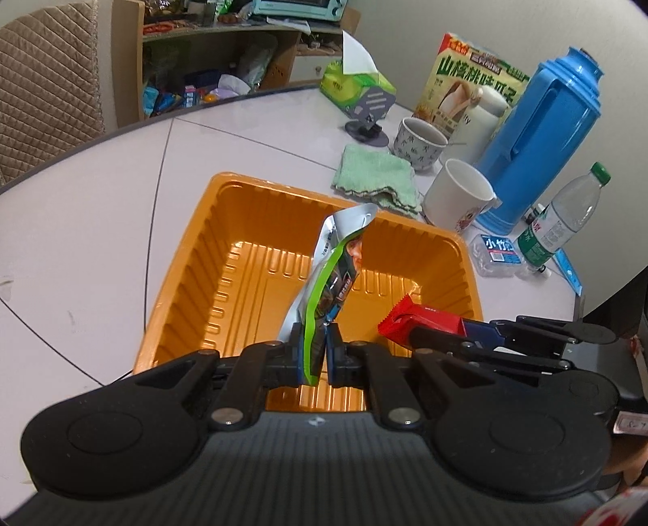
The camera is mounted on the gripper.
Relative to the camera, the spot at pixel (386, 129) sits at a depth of 568 millimetres.
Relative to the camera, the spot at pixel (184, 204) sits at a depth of 323 millimetres.
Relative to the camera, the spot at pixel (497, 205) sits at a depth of 426 millimetres.
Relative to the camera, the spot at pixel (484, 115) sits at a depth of 428 millimetres.
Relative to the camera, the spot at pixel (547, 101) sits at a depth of 284 millimetres.
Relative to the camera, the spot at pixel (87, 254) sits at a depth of 250 millimetres.
